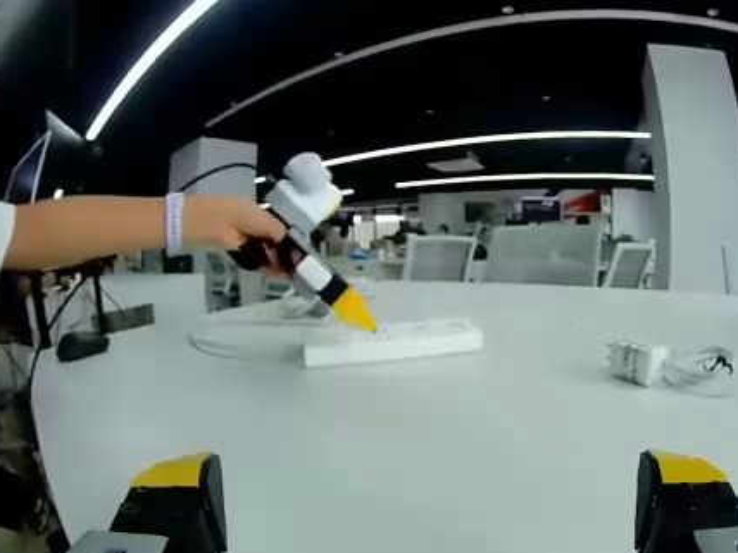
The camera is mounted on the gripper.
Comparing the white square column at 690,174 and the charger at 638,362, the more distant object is the white square column.
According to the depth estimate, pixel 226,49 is 108 in from the camera.
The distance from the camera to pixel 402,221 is 189 in.
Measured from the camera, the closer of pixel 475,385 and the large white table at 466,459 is the large white table at 466,459.
